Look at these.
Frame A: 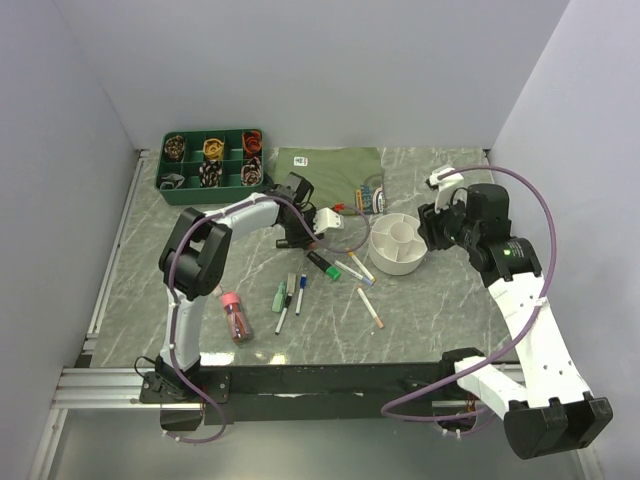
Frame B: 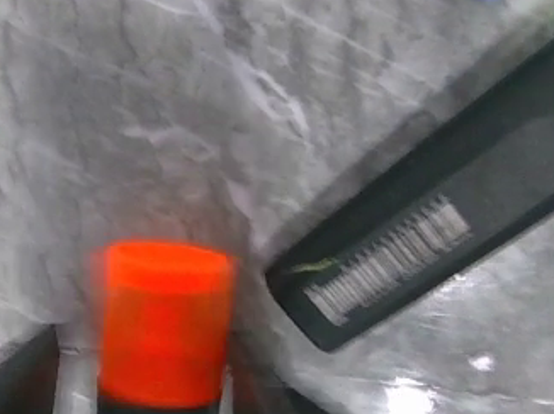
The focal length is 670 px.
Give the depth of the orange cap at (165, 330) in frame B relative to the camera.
0.130 m
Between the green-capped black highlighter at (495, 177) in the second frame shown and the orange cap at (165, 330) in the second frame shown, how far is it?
0.068 m
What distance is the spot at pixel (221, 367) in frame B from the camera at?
0.139 m
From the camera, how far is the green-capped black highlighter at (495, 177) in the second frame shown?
0.128 m
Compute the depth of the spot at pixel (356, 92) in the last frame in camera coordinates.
0.138 m
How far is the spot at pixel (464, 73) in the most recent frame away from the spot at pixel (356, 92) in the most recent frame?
0.021 m
